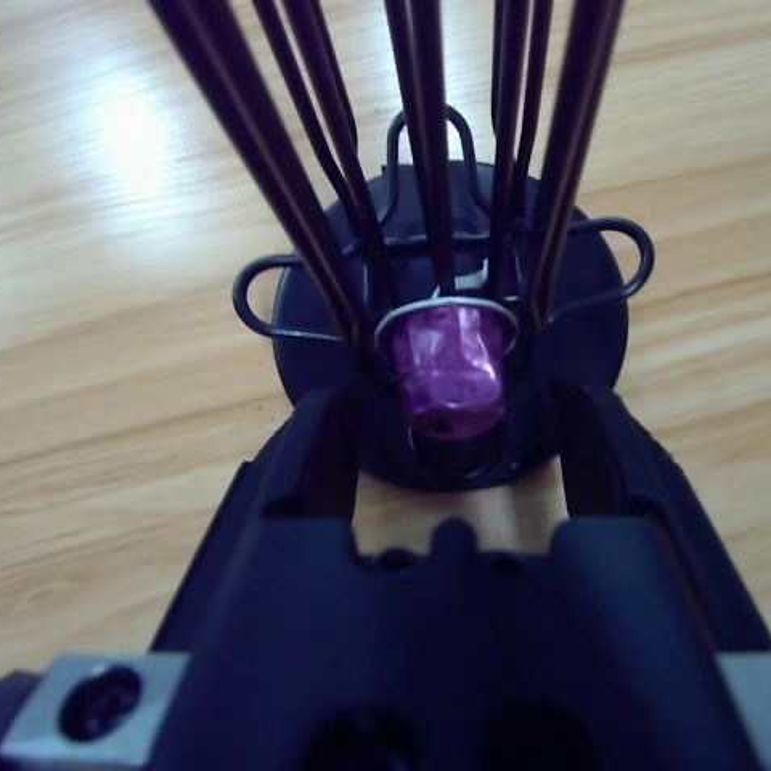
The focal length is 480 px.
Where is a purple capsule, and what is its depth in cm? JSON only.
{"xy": [453, 375], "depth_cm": 9.9}
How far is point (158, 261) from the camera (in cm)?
16.5
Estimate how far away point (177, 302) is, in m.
0.161
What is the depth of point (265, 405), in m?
0.150
